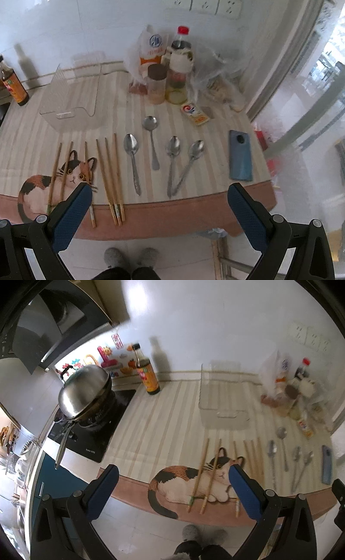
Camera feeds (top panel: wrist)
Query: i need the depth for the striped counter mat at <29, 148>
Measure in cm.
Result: 36.0 centimetres.
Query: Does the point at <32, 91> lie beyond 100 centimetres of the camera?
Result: No.
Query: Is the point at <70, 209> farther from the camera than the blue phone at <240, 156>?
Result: No.
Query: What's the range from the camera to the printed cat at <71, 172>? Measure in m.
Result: 0.355 metres.
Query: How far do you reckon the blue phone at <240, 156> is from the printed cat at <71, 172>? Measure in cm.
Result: 45.8 centimetres.
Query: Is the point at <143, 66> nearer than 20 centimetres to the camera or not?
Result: No.
